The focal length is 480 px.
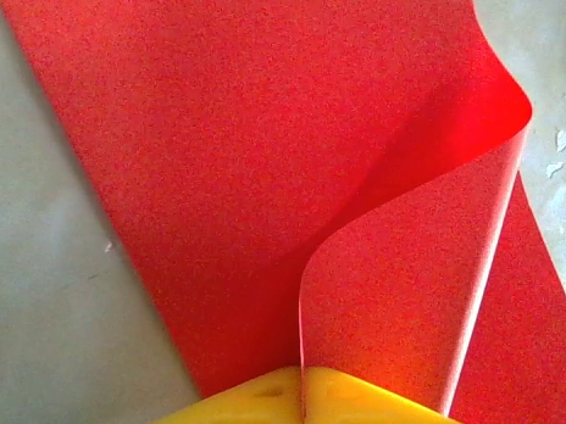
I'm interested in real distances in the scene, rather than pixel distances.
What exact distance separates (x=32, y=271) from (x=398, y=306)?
0.070 meters

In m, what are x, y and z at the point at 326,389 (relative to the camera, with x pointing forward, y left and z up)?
(0.080, -0.007, -0.030)

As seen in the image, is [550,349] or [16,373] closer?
[16,373]

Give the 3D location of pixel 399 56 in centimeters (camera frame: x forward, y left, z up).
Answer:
(9.9, -2.4, 3.2)

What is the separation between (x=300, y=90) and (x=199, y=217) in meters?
0.029

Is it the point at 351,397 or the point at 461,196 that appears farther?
the point at 461,196

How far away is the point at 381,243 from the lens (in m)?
0.100

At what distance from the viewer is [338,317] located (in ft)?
0.309

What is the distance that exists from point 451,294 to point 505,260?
3.3 cm

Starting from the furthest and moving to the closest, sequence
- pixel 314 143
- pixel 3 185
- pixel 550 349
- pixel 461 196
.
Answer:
1. pixel 550 349
2. pixel 461 196
3. pixel 314 143
4. pixel 3 185

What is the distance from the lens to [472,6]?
111 millimetres

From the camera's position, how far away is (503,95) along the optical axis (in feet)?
0.404

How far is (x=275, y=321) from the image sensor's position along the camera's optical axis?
3.43 inches

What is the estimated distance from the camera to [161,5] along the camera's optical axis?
0.070 m

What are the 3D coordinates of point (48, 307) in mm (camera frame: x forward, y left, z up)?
(66, 32, -13)

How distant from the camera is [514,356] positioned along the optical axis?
0.136 m

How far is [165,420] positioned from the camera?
7.0 cm

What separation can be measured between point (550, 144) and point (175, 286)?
126 millimetres

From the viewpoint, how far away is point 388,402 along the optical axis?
74mm

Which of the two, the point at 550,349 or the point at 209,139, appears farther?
the point at 550,349

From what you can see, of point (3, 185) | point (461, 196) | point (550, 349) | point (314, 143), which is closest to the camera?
point (3, 185)

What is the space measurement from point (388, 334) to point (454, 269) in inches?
0.95

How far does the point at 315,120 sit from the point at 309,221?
1.9cm
